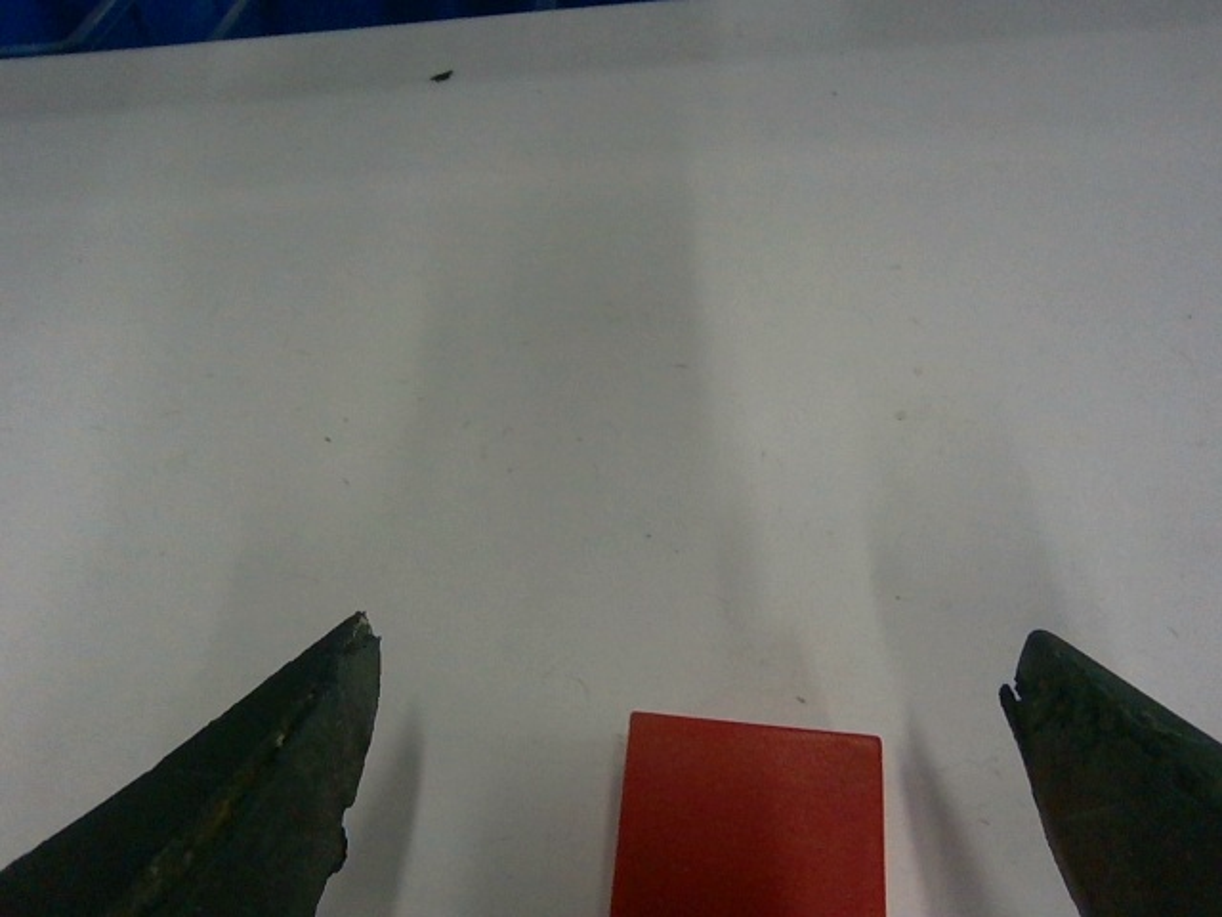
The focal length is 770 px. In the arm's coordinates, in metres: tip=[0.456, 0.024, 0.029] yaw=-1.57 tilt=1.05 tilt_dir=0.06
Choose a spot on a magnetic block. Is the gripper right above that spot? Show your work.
Magnetic block: at (749, 810)
Spot straight below the gripper: (701, 720)
Gap right in the image: about 0.006 m
Gap up in the image: about -0.018 m
Image right, in the arm's axes = (cos(yaw), sin(yaw)) = (cos(-1.57), sin(-1.57)) = (0.001, -1.000)
Image up, in the arm's axes = (-sin(yaw), cos(yaw)) = (1.000, 0.001)
Move = gap right * image right + gap up * image up = 0.006 * (0.001, -1.000) + (-0.018) * (1.000, 0.001) = (-0.018, -0.006) m
Target = tip + move = (0.456, 0.024) + (-0.018, -0.006) = (0.438, 0.018) m
Distance to move = sqrt((-0.018)^2 + (-0.006)^2) = 0.019 m
Lined up (within 0.02 m)? 0.019 < 0.02, so yes
